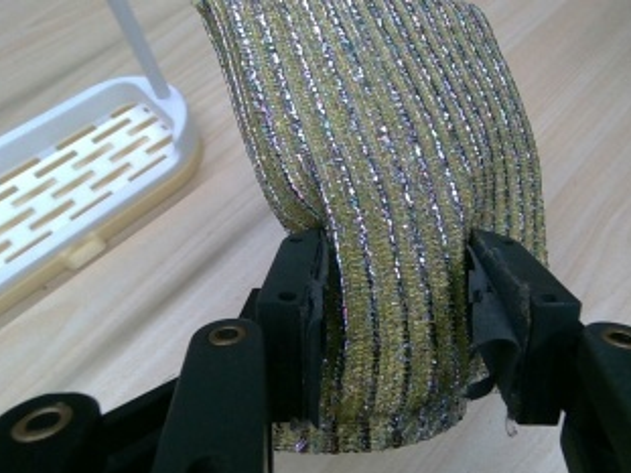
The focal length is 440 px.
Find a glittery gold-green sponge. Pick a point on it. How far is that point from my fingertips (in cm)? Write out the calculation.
Where the fingertips would meet: pixel (396, 273), depth ~ 11.4 cm
Glittery gold-green sponge: pixel (386, 134), depth ~ 9.9 cm
Forward = object depth - fingertip depth = 9.9 - 11.4 = -1.5 cm
Right of the fingertips ~ -0.3 cm
Down from the fingertips ~ -3.2 cm
Straight-line distance = sqrt(forward**2 + right**2 + down**2) = sqrt((-1.5)**2 + (-0.3)**2 + (-3.2)**2) = 3.5 cm
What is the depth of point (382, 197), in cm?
9.5
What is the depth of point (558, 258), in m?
0.22
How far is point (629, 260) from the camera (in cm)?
21.7
